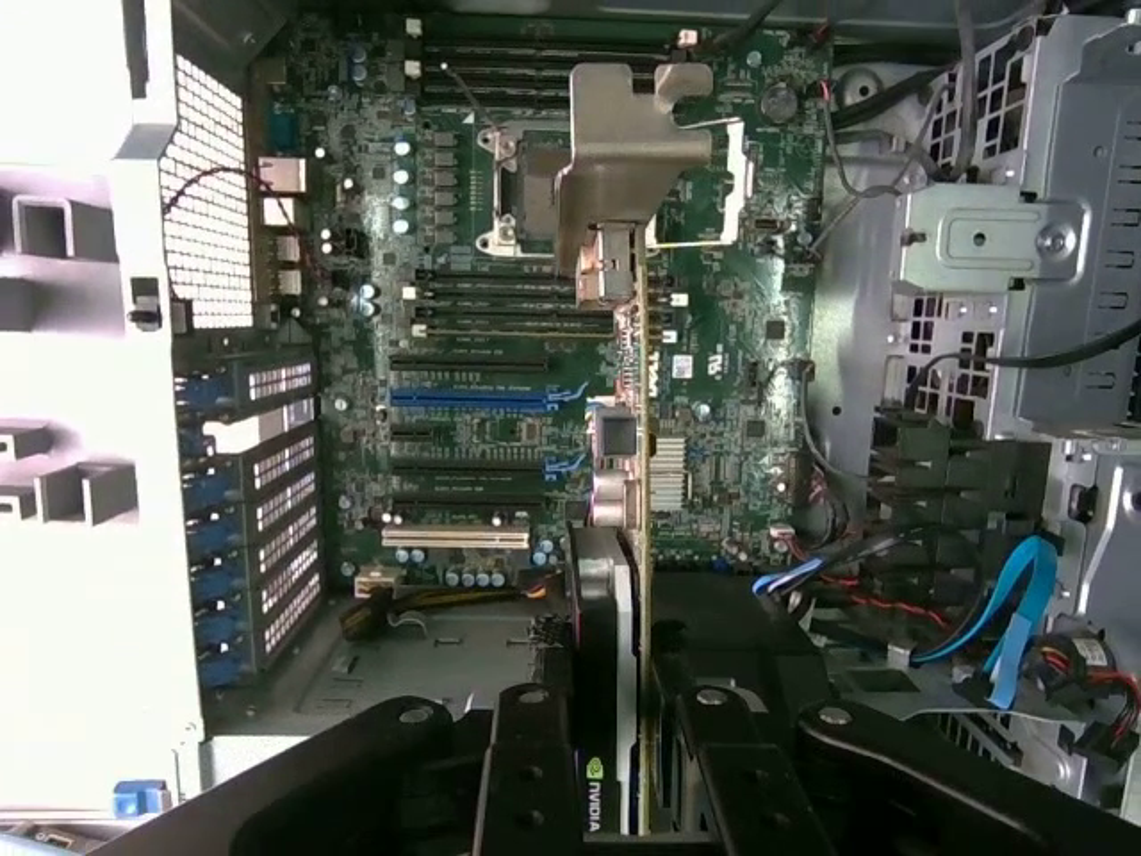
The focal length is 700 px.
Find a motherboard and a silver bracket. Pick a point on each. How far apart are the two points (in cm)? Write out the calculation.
Motherboard: pixel (469, 370), depth ≈ 40.1 cm
Silver bracket: pixel (972, 239), depth ≈ 32.3 cm
Offset across the image ≈ 24.9 cm
Depth offset = 40.1 - 32.3 = 7.8 cm
Total distance = √(offset across the image² + depth offset²) = √(24.9² + 7.8²) = 26.1 cm
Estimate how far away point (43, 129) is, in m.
0.394
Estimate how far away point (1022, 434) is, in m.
0.337
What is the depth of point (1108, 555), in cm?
32.5
